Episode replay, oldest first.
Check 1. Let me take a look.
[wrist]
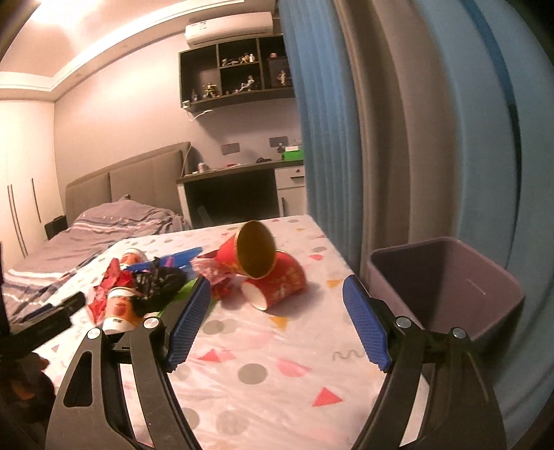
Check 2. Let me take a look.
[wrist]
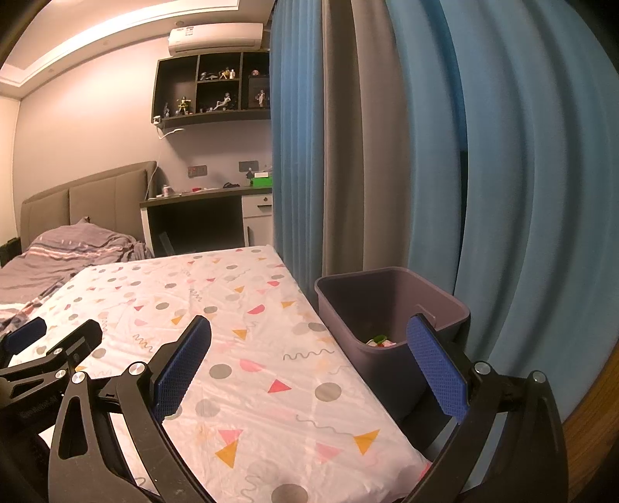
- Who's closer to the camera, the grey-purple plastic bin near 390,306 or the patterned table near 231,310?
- the patterned table
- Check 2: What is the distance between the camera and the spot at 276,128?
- 125.7 centimeters
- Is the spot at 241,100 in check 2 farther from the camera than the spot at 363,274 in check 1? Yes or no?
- yes
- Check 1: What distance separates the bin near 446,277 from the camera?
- 33.7 centimeters
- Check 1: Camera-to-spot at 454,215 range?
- 33.2 centimeters
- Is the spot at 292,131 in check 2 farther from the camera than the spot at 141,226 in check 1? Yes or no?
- no
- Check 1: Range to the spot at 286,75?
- 152.5 centimeters
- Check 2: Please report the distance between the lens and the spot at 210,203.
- 157.9 centimeters
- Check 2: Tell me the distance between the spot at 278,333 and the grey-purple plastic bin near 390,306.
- 29.8 centimeters
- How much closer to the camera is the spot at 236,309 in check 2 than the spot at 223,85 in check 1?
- 103.1 centimeters
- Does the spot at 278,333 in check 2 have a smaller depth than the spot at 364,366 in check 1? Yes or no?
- no
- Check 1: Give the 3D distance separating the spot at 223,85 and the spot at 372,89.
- 153.5 centimeters
